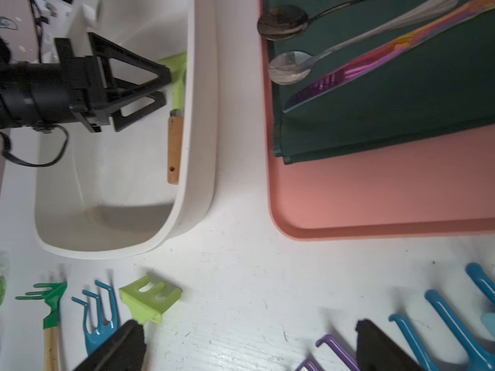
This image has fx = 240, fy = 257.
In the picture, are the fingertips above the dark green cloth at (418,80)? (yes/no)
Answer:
no
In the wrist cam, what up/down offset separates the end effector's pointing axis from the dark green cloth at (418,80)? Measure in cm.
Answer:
up by 8 centimeters
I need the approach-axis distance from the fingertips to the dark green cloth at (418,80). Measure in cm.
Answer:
approx. 16 centimeters
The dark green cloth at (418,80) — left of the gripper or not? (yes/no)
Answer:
no
